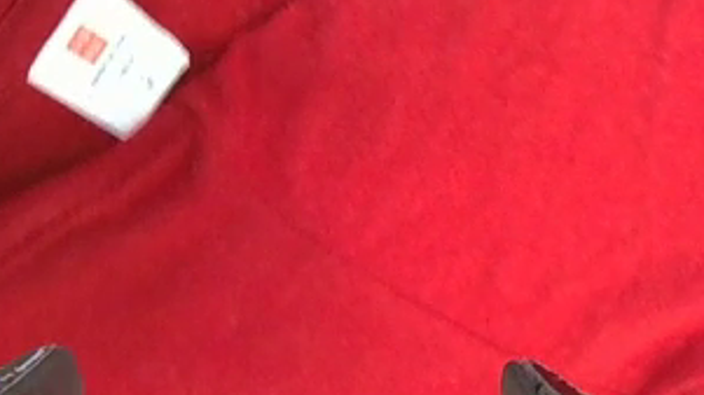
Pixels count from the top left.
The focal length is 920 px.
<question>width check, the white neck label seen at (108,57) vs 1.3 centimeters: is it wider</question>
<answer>yes</answer>
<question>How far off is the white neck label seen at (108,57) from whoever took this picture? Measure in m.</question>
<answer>around 0.189 meters</answer>
